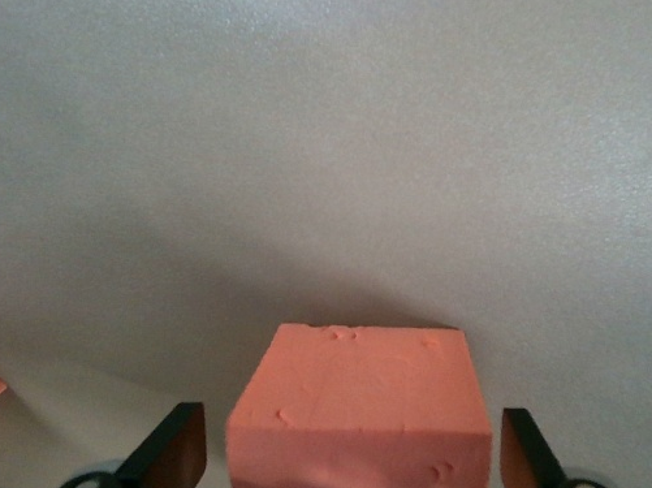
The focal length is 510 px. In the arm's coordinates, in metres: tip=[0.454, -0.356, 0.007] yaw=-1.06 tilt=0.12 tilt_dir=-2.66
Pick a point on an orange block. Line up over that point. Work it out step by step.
Orange block: pixel (358, 439)
Where the gripper would land: (353, 433)
Offset right in the image ≈ 0.005 m
Offset up in the image ≈ 0.027 m
Image right, in the arm's axes = (cos(yaw), sin(yaw)) = (cos(-1.06), sin(-1.06)) = (0.489, -0.872)
Image up, in the arm's axes = (-sin(yaw), cos(yaw)) = (0.872, 0.489)
Move = offset right × image right + offset up × image up = 0.005 × (0.489, -0.872) + 0.027 × (0.872, 0.489) = (0.026, 0.009) m
New position = tip + move = (0.454, -0.356) + (0.026, 0.009) = (0.480, -0.347) m
Length of the move = √(0.026² + 0.009²) = 0.028 m
Lined up before the move (within 0.02 m)? 0.028 ≥ 0.02, so no
